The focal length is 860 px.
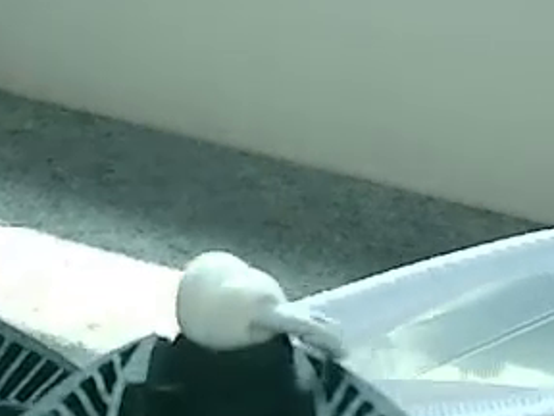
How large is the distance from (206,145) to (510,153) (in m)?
0.188

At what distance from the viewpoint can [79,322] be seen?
1.323ft

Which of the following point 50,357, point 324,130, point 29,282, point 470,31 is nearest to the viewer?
point 50,357

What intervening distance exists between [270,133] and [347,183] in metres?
0.059

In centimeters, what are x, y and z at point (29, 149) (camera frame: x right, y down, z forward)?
(-15.1, -3.6, 52.8)

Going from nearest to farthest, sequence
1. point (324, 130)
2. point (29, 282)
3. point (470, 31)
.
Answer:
point (29, 282)
point (470, 31)
point (324, 130)

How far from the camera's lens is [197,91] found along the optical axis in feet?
1.808

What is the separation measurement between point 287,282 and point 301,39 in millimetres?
153

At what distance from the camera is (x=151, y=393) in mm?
115

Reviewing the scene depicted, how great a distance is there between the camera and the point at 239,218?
49.0cm

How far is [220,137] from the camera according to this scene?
1.843 ft

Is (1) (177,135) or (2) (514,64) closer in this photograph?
(2) (514,64)

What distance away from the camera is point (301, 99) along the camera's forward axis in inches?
20.91

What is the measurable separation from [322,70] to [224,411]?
41.9 cm

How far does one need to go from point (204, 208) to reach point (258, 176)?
0.170 feet

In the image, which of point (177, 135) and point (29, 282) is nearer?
point (29, 282)

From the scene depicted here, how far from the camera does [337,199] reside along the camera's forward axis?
0.519 meters

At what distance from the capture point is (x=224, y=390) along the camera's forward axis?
0.378 ft

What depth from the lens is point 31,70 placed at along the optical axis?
581 millimetres

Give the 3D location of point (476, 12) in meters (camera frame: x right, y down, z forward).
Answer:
(0.108, -0.106, 0.472)

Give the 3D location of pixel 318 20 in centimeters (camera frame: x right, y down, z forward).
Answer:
(2.4, -10.9, 50.3)

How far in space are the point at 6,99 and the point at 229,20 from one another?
16.8cm

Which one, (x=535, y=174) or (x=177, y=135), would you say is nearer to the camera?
(x=535, y=174)
